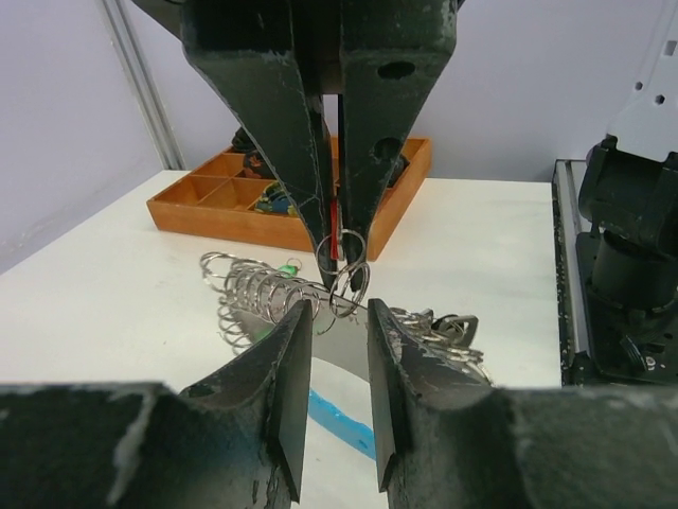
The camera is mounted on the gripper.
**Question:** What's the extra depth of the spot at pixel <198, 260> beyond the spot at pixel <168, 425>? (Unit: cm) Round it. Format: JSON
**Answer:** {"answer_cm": 50}

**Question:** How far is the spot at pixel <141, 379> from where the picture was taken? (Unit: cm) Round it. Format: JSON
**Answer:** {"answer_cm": 38}

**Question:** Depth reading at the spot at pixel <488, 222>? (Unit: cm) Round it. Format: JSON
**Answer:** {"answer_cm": 52}

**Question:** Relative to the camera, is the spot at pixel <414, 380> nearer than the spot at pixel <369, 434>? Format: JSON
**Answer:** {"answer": true}

